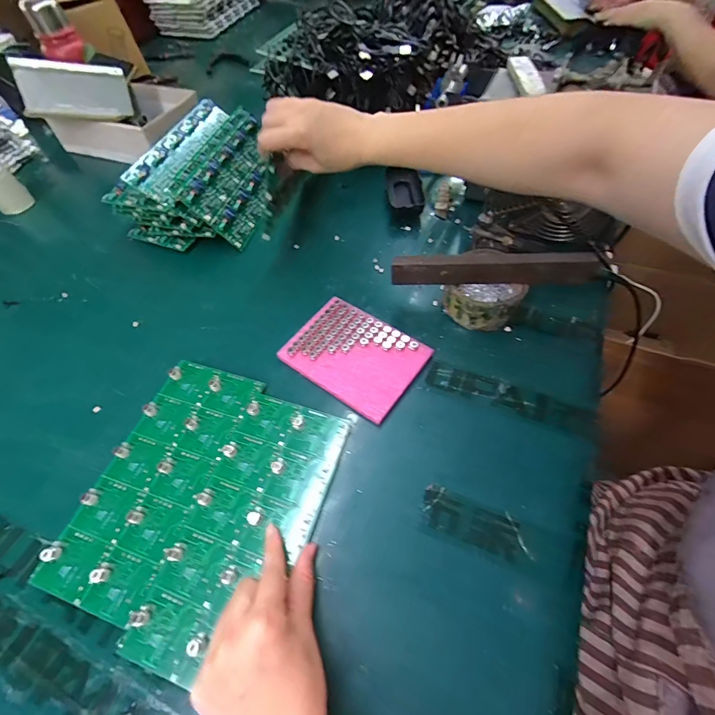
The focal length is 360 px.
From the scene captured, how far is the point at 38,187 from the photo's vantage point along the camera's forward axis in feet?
2.332

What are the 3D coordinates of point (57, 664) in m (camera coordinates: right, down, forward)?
(-0.228, 0.233, 0.273)

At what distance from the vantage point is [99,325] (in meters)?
0.456

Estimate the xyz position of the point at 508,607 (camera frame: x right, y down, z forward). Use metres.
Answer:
(0.116, 0.192, 0.275)

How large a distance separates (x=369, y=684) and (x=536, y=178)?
418 mm

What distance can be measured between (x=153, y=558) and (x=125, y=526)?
0.136 ft

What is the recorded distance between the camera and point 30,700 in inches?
10.31

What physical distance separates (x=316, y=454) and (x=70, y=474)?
0.248 metres

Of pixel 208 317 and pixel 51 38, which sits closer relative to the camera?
pixel 208 317

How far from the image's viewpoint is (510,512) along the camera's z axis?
1.026ft

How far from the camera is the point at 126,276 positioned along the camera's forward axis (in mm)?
499

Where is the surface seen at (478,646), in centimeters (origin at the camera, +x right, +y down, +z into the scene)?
(8.9, 21.3, 26.4)

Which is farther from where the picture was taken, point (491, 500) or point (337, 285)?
point (337, 285)

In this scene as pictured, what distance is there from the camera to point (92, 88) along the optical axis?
600 mm

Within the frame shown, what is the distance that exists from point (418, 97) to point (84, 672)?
2.533 feet

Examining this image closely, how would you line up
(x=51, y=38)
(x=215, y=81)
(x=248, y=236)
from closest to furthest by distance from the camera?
(x=248, y=236)
(x=51, y=38)
(x=215, y=81)

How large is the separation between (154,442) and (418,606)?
0.930 feet

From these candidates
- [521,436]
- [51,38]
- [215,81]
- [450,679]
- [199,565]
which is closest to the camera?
[450,679]

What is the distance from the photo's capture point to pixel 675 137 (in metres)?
0.245

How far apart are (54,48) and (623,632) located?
120.2 centimetres

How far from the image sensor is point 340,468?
34.3 centimetres

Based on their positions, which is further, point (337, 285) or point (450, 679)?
point (337, 285)

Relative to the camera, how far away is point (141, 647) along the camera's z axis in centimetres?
26.7
